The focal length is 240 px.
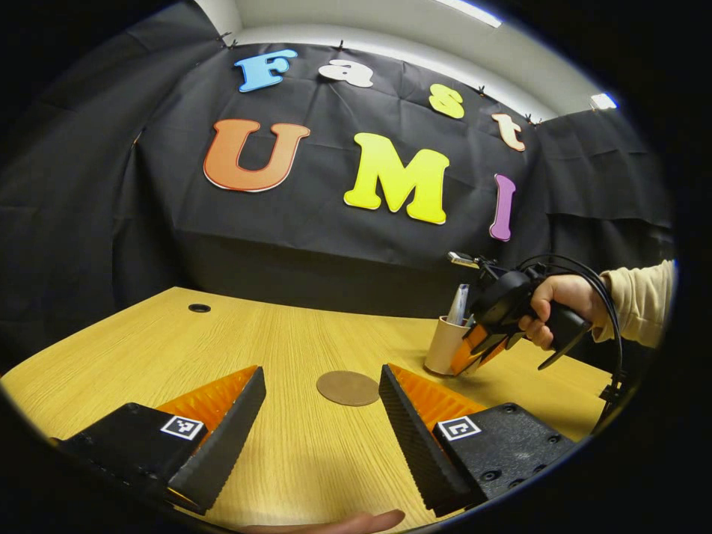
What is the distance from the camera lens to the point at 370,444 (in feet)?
0.572

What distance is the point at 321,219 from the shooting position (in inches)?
24.83

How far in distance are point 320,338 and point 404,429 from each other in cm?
37.2

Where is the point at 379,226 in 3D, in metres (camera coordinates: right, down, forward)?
(0.070, -0.131, 0.684)

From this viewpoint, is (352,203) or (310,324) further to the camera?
(352,203)

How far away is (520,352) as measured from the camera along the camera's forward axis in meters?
0.486

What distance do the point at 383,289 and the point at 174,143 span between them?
2.672 ft

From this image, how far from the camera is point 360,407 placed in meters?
0.241

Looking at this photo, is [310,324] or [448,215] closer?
[310,324]

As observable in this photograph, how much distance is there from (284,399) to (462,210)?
817 millimetres

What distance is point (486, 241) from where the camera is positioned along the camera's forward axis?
790mm

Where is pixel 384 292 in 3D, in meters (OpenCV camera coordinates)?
(0.085, 0.084, 0.706)

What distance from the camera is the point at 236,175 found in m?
0.548

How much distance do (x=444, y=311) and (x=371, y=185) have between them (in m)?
0.527

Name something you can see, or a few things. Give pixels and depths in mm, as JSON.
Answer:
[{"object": "wooden desktop", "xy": [271, 348], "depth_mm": 349}]

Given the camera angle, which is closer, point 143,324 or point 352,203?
point 143,324

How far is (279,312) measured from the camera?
1.808 ft

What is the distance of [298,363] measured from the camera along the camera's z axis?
0.322m
